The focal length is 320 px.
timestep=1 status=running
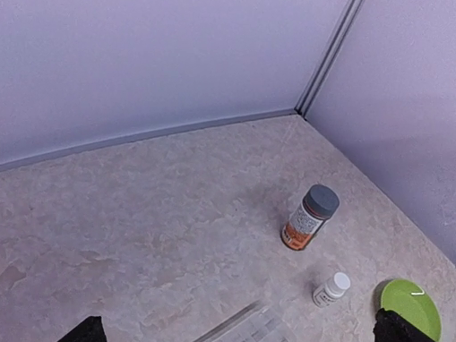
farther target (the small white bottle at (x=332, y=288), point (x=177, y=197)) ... point (x=177, y=197)
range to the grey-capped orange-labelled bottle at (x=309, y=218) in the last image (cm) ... 45
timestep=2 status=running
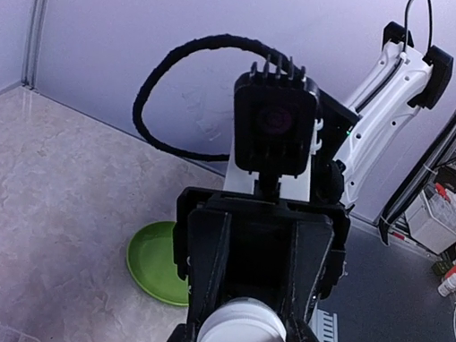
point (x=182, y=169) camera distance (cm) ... 65
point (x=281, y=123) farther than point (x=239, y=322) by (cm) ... 5
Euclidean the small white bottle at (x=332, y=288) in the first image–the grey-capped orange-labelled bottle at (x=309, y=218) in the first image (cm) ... 11
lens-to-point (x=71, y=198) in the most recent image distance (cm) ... 47
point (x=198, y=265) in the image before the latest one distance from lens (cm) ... 43
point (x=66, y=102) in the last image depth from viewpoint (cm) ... 77
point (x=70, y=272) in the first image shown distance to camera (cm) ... 36
